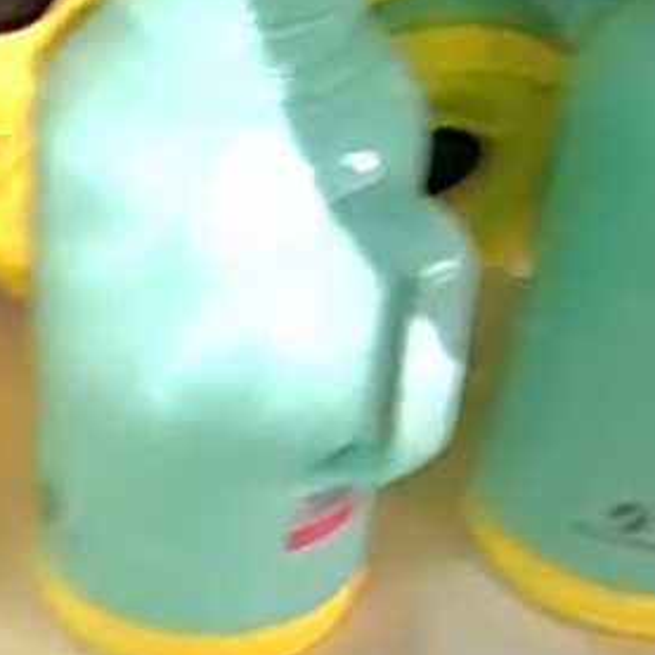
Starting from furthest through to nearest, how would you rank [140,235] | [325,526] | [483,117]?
[483,117]
[325,526]
[140,235]

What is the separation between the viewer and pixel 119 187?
1.700 feet

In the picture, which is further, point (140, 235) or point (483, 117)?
point (483, 117)

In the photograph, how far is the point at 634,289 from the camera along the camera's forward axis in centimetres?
60.6

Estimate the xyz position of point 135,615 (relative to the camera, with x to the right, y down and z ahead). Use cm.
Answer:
(-7.0, 10.6, 61.9)

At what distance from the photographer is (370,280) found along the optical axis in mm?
537

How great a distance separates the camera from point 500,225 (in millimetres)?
744

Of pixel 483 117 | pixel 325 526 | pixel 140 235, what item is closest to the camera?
pixel 140 235

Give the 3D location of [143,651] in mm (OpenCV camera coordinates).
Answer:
(-68, 120, 625)

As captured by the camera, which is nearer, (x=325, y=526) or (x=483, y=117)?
(x=325, y=526)

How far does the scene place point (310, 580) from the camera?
613mm

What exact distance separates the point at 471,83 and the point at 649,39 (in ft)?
0.26

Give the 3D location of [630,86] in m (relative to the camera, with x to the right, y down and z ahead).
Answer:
(0.096, -0.076, 0.572)

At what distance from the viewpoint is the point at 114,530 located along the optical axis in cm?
59.6

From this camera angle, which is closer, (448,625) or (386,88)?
(386,88)

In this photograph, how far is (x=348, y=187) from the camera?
0.55 m

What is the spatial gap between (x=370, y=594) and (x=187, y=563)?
0.10 metres

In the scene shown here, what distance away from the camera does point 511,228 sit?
74.6cm

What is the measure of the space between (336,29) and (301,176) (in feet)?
0.14

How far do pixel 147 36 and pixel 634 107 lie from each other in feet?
0.53

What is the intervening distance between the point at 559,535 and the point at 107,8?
261 mm

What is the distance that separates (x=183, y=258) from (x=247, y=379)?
0.167ft

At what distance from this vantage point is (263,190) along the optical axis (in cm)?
51.3
